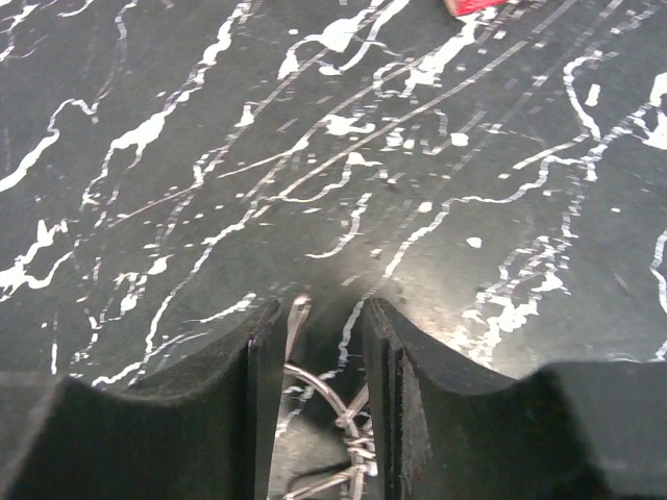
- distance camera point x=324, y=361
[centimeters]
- Its depth is about 18.0 cm.
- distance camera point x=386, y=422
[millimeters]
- Somewhere near 112 mm.
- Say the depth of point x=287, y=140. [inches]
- It's 7.7 in away.
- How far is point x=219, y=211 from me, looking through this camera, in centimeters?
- Point x=219, y=211 sits about 19.4 cm away.
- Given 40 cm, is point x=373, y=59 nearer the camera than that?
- Yes
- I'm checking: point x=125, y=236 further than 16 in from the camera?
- No
